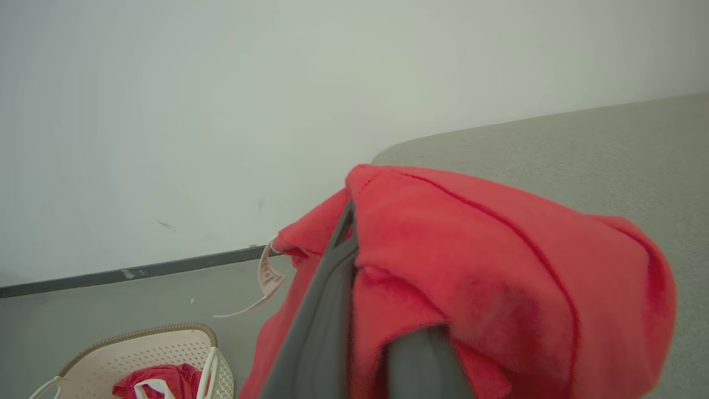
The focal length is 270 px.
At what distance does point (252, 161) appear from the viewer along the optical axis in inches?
24.04

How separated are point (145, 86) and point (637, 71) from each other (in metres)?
1.02

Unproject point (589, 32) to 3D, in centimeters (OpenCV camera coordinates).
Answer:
(46.2, -32.2, 51.2)

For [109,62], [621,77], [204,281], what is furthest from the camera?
[204,281]

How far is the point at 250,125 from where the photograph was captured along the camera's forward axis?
0.56 metres

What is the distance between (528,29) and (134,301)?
112.6cm

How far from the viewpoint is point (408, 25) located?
478 mm

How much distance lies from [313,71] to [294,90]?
5.1 cm

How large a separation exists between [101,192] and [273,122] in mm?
456

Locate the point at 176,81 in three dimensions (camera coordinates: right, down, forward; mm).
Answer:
(-332, -215, 495)

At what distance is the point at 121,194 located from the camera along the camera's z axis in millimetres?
623

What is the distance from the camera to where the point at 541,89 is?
57.1 centimetres

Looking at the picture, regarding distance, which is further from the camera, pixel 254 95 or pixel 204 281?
pixel 204 281

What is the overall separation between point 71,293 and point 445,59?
1.19 metres

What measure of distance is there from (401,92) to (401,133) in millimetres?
90

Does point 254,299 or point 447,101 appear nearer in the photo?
point 447,101

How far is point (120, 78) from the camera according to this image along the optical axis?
1.574ft

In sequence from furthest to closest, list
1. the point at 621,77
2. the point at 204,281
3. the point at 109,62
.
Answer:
the point at 204,281, the point at 621,77, the point at 109,62

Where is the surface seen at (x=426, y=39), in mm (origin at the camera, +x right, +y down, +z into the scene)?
(131, -288, 495)

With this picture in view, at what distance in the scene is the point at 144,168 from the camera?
0.59 metres

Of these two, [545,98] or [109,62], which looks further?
[545,98]

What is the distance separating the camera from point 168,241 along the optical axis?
28.47 inches

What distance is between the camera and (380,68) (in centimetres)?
51.8
